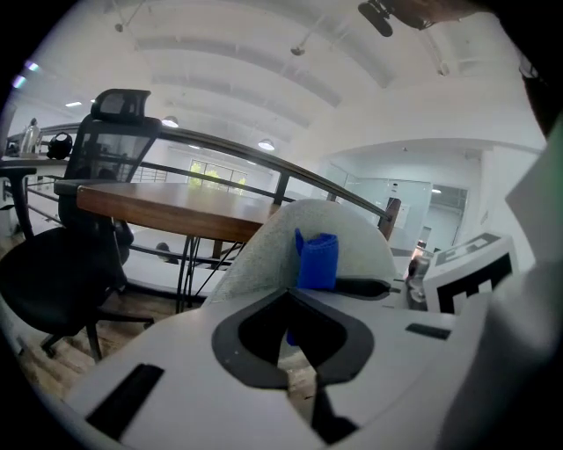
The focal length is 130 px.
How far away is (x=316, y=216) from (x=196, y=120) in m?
6.463

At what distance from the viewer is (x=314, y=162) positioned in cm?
353.4

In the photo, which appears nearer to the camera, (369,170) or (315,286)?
(315,286)

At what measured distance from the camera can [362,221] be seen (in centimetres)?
21.0

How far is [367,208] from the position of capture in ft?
3.983

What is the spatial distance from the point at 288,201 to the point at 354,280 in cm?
77.8

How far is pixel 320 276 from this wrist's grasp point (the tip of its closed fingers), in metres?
0.044

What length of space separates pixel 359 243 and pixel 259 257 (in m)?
0.165

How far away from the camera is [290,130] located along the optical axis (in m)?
4.203

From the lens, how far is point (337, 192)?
1019 mm

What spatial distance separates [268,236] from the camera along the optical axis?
12.7cm

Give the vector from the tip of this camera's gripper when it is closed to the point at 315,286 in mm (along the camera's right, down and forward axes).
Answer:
(28, 17, 28)

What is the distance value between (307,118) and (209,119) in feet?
11.913

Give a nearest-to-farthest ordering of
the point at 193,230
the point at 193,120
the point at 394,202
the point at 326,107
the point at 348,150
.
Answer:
1. the point at 193,230
2. the point at 394,202
3. the point at 348,150
4. the point at 326,107
5. the point at 193,120

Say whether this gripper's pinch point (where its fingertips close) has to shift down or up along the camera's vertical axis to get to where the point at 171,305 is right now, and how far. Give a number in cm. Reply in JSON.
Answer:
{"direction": "down", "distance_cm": 43.6}

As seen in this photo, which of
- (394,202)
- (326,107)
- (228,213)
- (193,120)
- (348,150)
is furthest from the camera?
(193,120)

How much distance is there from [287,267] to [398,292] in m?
0.124

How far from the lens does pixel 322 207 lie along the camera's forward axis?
17.1 centimetres

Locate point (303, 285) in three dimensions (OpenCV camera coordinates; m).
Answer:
(0.022, 0.068, 0.139)

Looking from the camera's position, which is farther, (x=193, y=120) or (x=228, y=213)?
(x=193, y=120)

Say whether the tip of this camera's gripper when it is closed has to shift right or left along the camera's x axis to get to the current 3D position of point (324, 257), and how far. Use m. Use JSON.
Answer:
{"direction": "right", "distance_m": 0.035}

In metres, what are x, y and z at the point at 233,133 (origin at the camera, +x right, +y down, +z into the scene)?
(-2.087, -3.811, 4.731)

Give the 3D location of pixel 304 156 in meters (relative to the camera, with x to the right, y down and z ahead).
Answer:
(0.646, -2.078, 3.762)

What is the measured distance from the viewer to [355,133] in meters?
2.105

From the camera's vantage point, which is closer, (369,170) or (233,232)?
(233,232)

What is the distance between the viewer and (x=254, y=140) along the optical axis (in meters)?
5.049

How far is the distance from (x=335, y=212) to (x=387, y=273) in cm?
16.8
